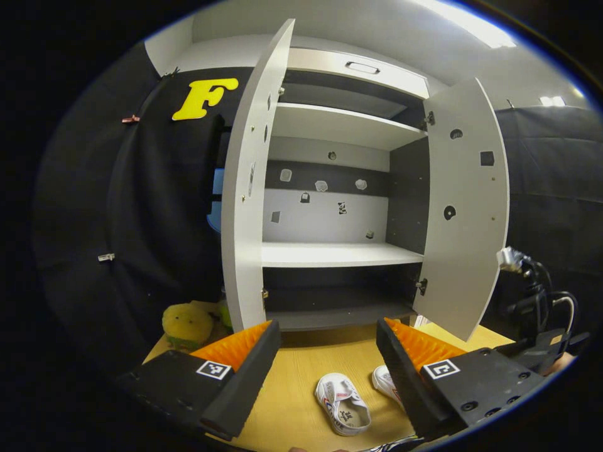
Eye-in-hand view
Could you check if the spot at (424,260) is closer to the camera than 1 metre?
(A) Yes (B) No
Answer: A
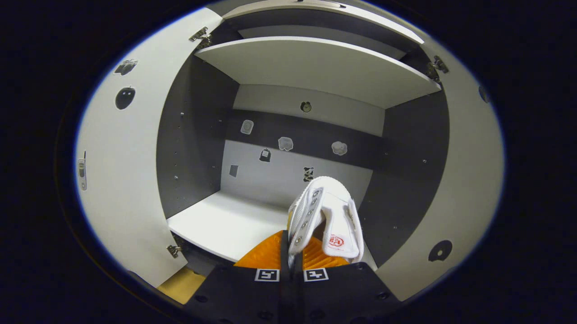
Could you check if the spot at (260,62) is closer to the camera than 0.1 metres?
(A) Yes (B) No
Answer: B
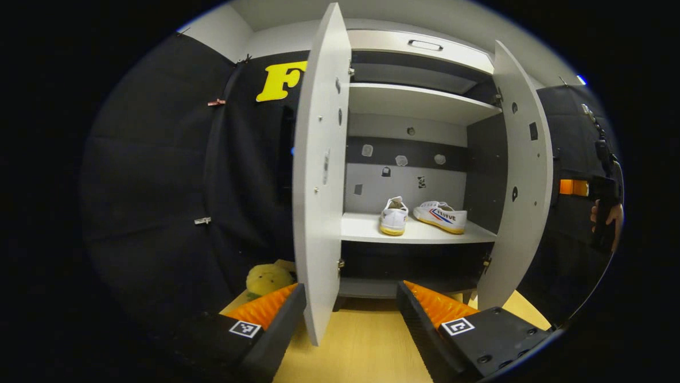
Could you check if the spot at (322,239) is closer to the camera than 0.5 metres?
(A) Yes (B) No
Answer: A
